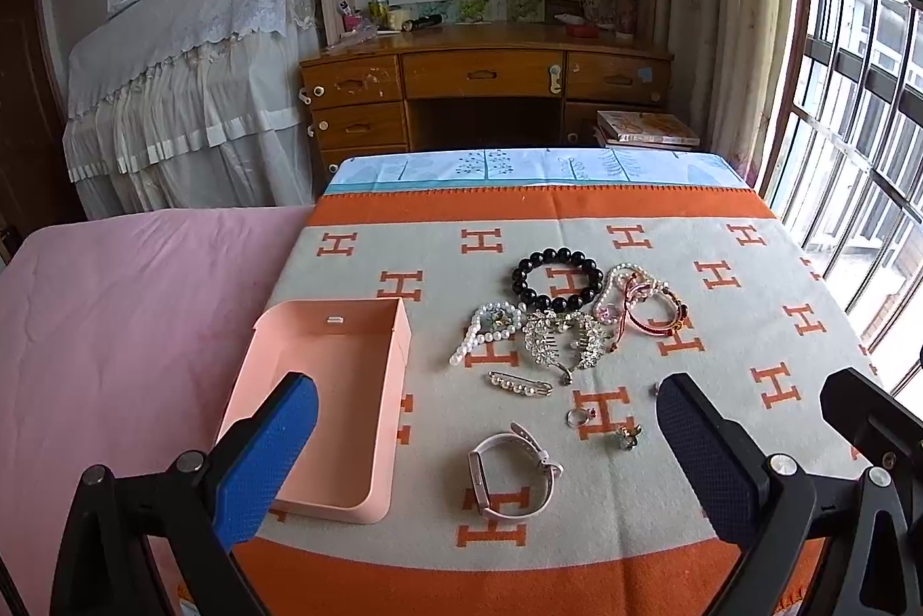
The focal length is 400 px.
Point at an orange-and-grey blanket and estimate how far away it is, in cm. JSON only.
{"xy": [735, 317], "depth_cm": 34.9}
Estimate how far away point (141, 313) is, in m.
0.55
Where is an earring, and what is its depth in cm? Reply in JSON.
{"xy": [628, 435], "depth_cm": 26.3}
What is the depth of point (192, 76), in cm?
103.7
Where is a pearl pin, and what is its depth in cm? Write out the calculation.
Location: (520, 384)
Edges: (486, 378), (551, 392)
Span in the image = sqrt((551 - 486)**2 + (392 - 378)**2) = 66 px
True span ~ 5.4 cm
Distance from the camera = focal length * true span / span in the image = 400 * 5.4 / 66 = 32.7 cm
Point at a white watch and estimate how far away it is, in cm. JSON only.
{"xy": [510, 472], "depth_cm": 26.0}
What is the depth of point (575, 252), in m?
0.42
